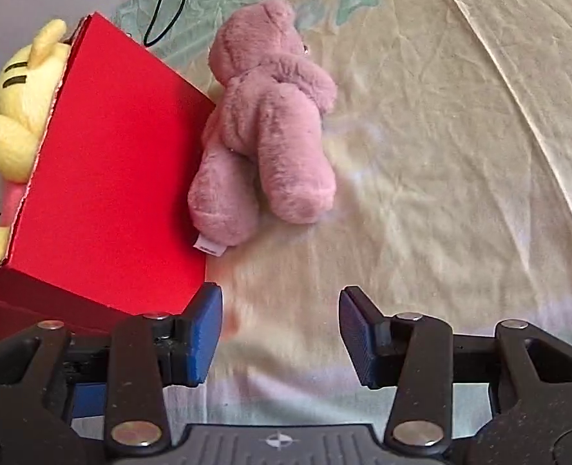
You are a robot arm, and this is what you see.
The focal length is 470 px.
Distance of the surface at [74, 360] from the lens, in centimeters? Leave out the unit.
Answer: 8.5
Distance of the surface at [222, 118] from the lens, in centimeters? Leave out the unit.
Answer: 27.9
Distance of the surface at [34, 236] from the lens, in centimeters? Leave out the unit.
Answer: 21.3
Distance of the surface at [227, 264] from the lens, in centimeters? Leave out the unit.
Answer: 29.5
Distance of the surface at [275, 268] from the lens, in centimeters? Leave out the unit.
Answer: 27.1
Distance of the surface at [551, 201] from the lens, in centimeters? Leave out the unit.
Answer: 18.1
